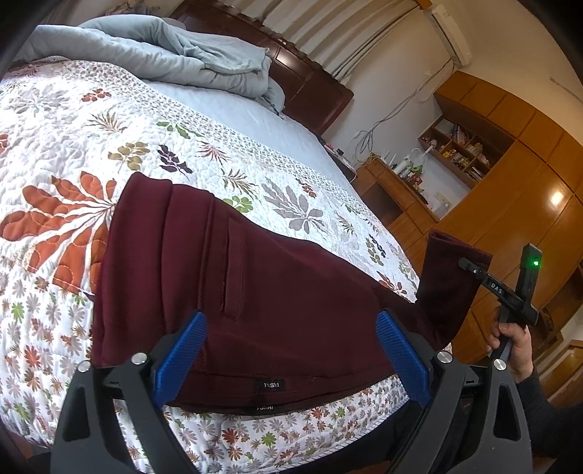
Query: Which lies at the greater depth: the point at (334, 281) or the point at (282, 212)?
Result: the point at (282, 212)
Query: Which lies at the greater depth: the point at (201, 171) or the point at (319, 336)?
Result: the point at (201, 171)
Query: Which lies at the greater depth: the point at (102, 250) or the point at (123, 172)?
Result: the point at (123, 172)
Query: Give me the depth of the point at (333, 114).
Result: 178.7 centimeters
